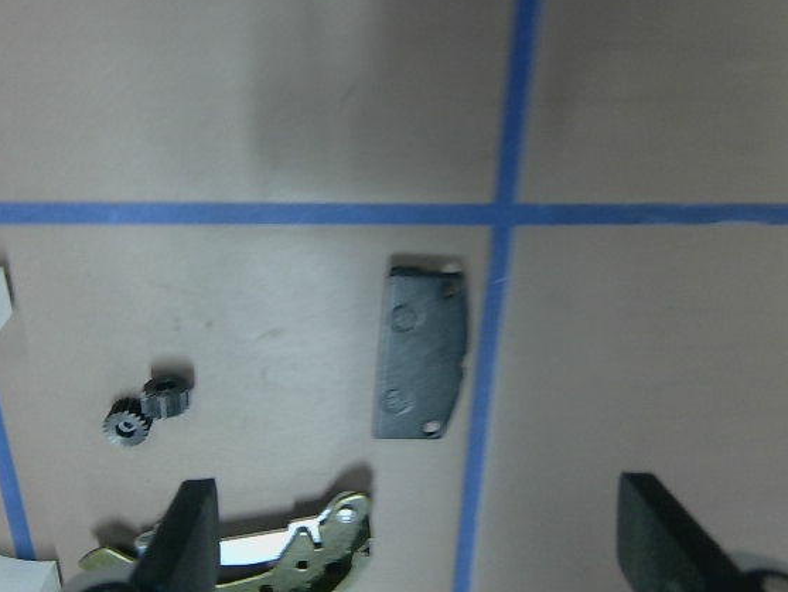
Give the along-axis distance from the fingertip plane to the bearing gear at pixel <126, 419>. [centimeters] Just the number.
14.7
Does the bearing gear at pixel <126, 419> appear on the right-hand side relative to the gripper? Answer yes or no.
no
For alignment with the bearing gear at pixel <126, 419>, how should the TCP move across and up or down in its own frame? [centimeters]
left by 12.6 and down by 3.8
